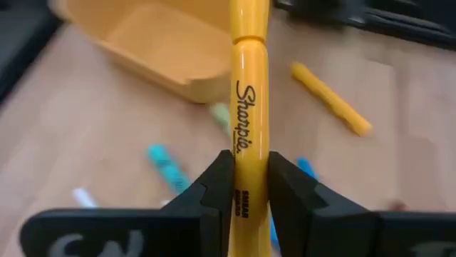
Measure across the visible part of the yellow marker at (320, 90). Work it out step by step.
True size ≈ 12.9 cm
Edge pixels: (292, 65), (368, 133)
Apparent size = √((368 - 292)² + (133 - 65)²) = 102 px
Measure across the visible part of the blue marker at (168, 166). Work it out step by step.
True size ≈ 1.9 cm
Edge pixels: (160, 173), (175, 162)
Apparent size = √((175 - 160)² + (173 - 162)²) = 19 px
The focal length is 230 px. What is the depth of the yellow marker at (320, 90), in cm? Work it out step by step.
Distance from the camera = focal length × true size / apparent size = 230 × 12.9 / 102 = 29.1 cm
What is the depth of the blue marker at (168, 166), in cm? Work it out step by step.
Distance from the camera = focal length × true size / apparent size = 230 × 1.9 / 19 = 23.0 cm
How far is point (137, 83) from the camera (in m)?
0.30
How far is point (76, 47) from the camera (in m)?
0.31
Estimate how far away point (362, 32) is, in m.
0.36
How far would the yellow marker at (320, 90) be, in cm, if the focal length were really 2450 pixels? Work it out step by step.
Distance from the camera = focal length × true size / apparent size = 2450 × 12.9 / 102 = 309.9 cm
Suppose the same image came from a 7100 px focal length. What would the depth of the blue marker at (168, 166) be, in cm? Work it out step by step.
Distance from the camera = focal length × true size / apparent size = 7100 × 1.9 / 19 = 710.0 cm
